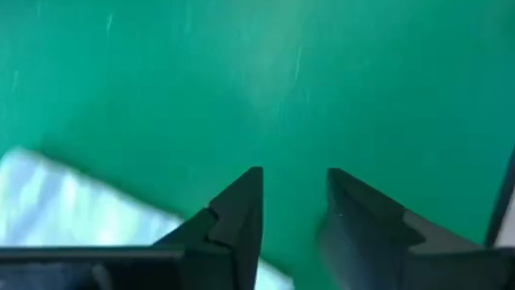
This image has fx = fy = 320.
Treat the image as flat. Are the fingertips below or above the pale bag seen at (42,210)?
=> Above.
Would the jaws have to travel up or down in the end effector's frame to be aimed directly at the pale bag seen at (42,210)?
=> Down.
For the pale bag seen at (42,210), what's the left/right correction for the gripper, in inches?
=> Left: 7.6 in.
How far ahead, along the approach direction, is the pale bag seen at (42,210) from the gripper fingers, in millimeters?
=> 121 mm.
